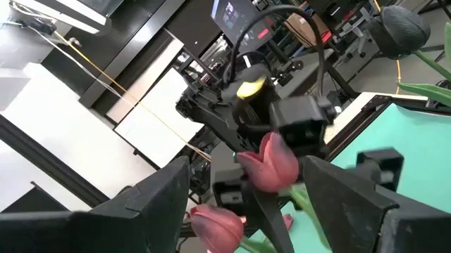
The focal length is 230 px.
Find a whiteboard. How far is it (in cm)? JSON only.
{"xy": [141, 128], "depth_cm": 317.9}
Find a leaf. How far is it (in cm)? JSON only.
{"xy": [437, 93], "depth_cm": 18.1}
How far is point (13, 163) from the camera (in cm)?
240.3
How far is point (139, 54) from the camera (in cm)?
332.6
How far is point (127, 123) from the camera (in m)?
3.156
